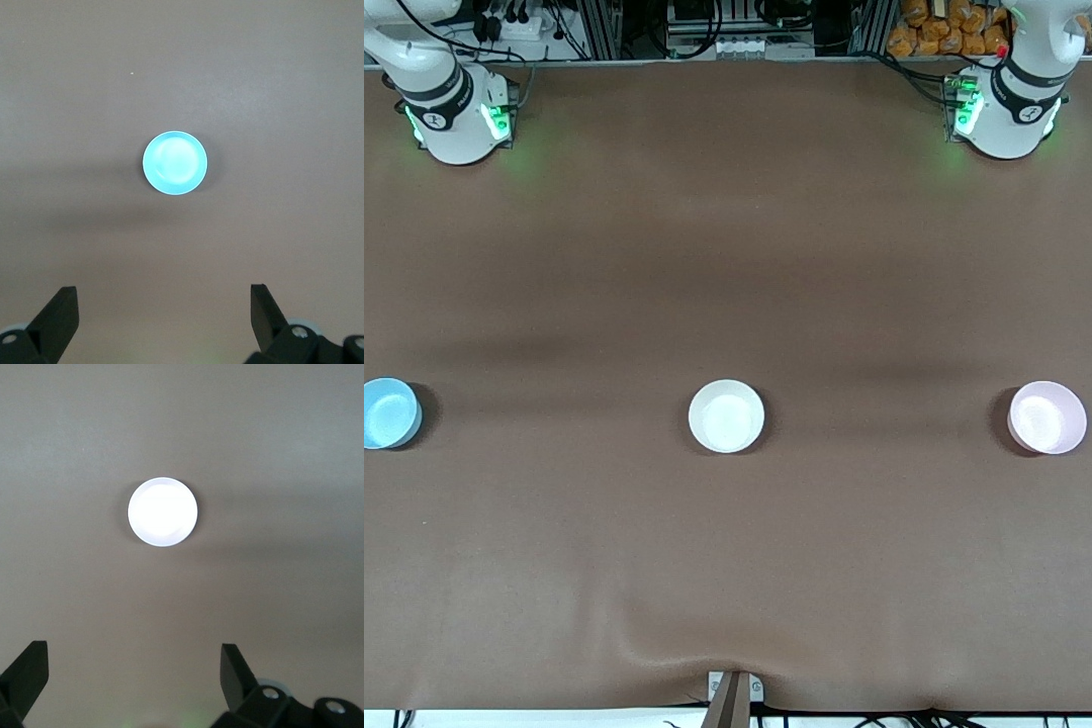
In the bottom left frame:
> Let me know whether the washed-out pale bowl at (164, 512) exceeds 0.073 metres in width.
yes
> Checking: how far is the washed-out pale bowl at (164, 512) from my camera right now? Give it in metres.
about 0.548 metres
